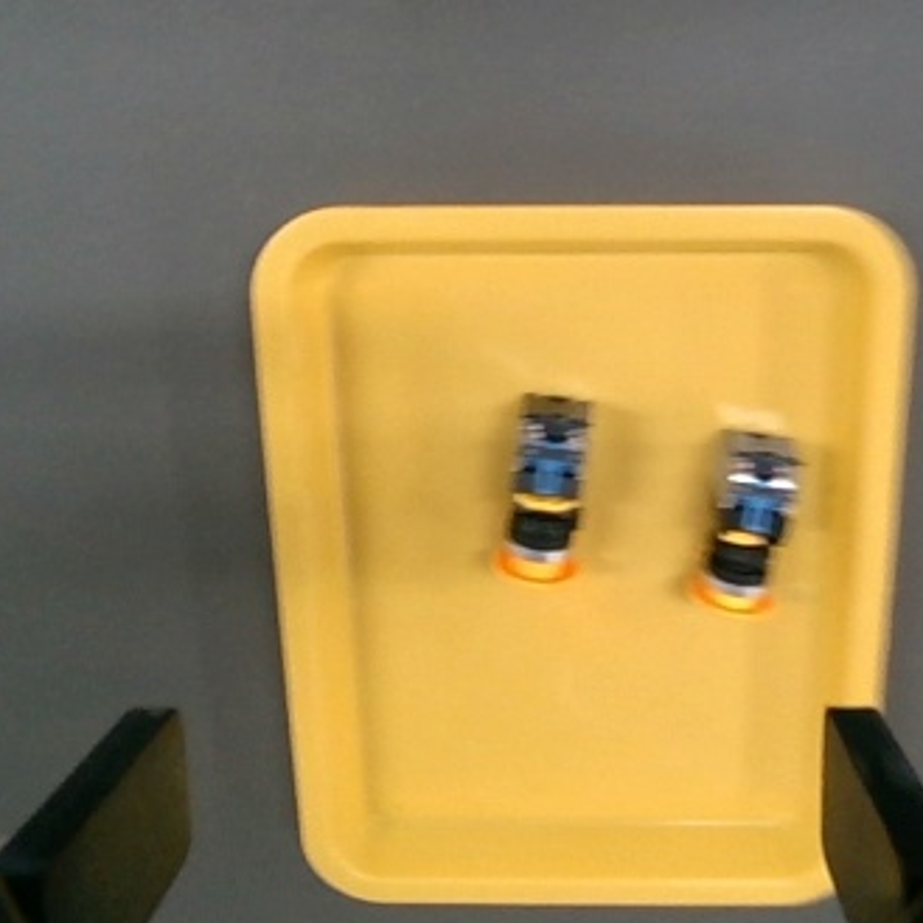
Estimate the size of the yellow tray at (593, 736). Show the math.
Physical span ≈ 26.7 cm
Edges: (276, 555), (890, 555)
Apparent span = 890 - 276 = 614 px
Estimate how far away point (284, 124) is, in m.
0.46
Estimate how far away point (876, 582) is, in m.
0.47
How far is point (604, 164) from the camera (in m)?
0.46
